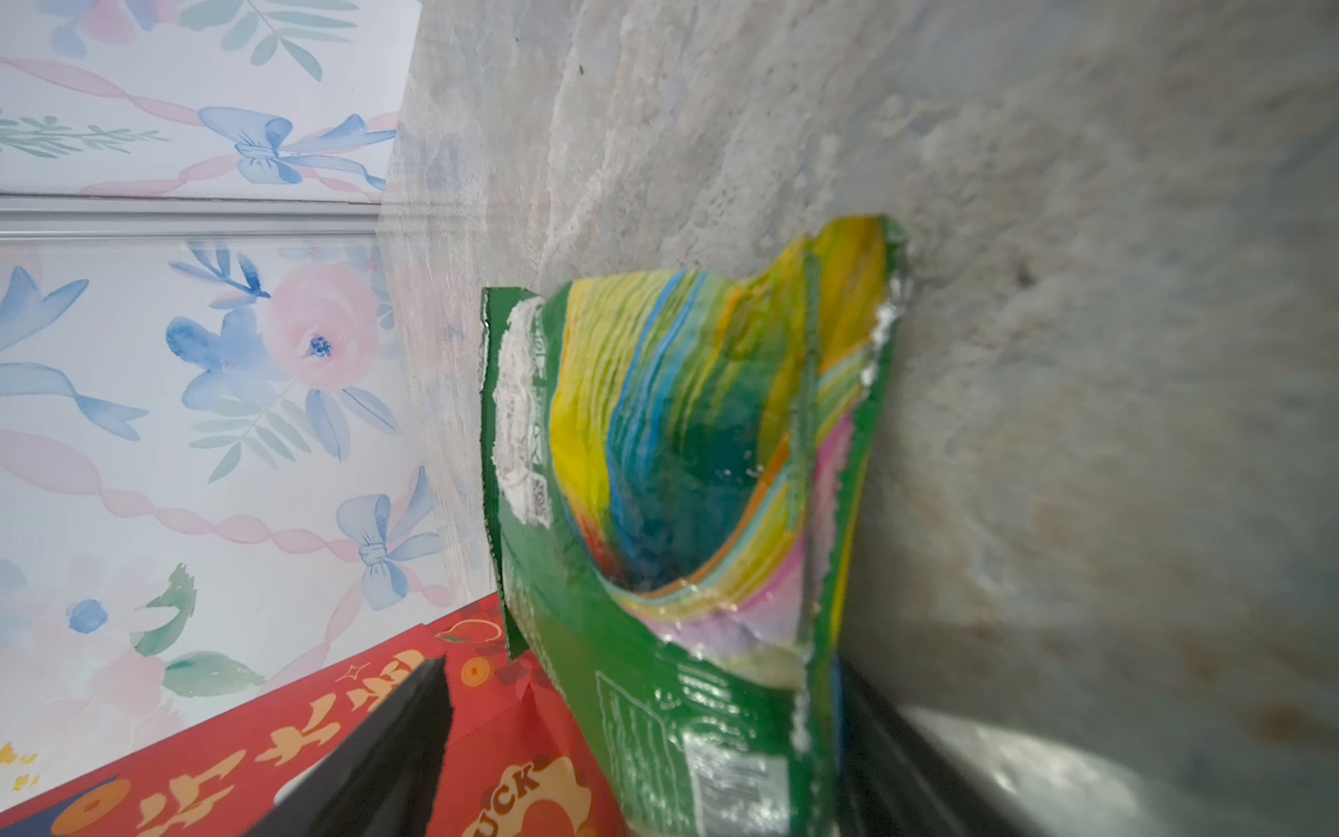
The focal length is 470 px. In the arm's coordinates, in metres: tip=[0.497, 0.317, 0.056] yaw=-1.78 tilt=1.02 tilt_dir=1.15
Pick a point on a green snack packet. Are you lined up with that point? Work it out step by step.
Green snack packet: at (681, 396)
Spot straight below the gripper: (755, 617)
Offset right in the image ≈ 0.008 m (measured parallel to the ground, though from here the point appears left of the landing spot)
Offset up in the image ≈ 0.057 m
Image right, in the arm's axes = (cos(yaw), sin(yaw)) = (cos(-1.78), sin(-1.78)) = (-0.208, -0.978)
Image up, in the arm's axes = (-sin(yaw), cos(yaw)) = (0.978, -0.208)
Move = offset right · image right + offset up · image up = 0.008 · (-0.208, -0.978) + 0.057 · (0.978, -0.208) = (0.054, -0.020) m
Goal = tip + move = (0.497, 0.317) + (0.054, -0.020) = (0.551, 0.297) m
Distance to move = √(0.054² + (-0.020)²) = 0.058 m
Lined up (within 0.02 m)? 0.058 ≥ 0.02, so no
